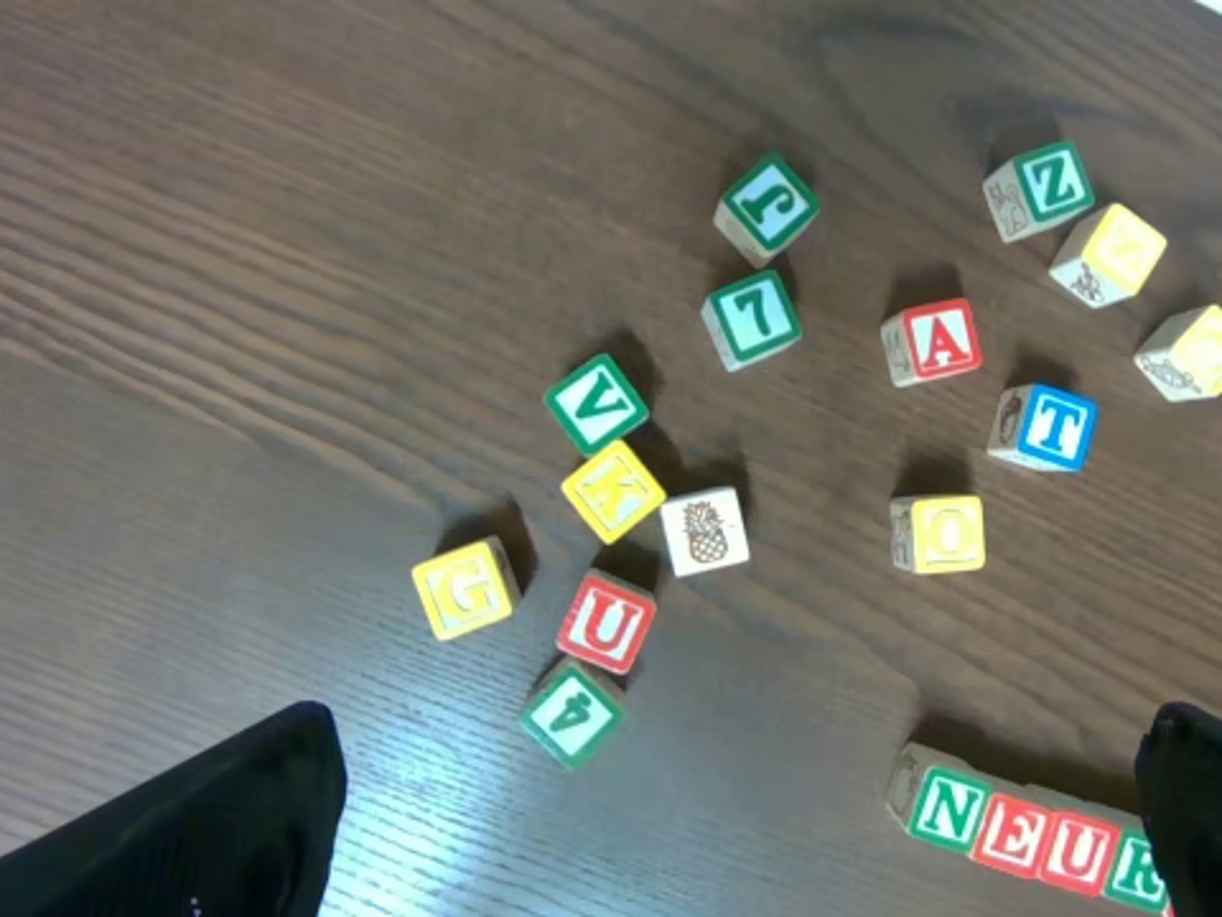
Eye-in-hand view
**0.02 metres wide hole, the yellow cube at x=464, y=582 pass or not**
No

**0.01 metres wide hole, the yellow-topped cube at x=1116, y=245 pass or not**
No

**0.05 metres wide hole, the yellow-faced cube at x=612, y=487 pass or not**
Yes

**How far is the yellow-topped cube at x=1116, y=245 away from the yellow cube at x=464, y=582? Report lengths in m. No need to be exact. Just the number.**
0.30

**Depth of the yellow cube at x=464, y=582 from the viewer? Report lengths in m. No need to be exact. Just the number.**
0.31

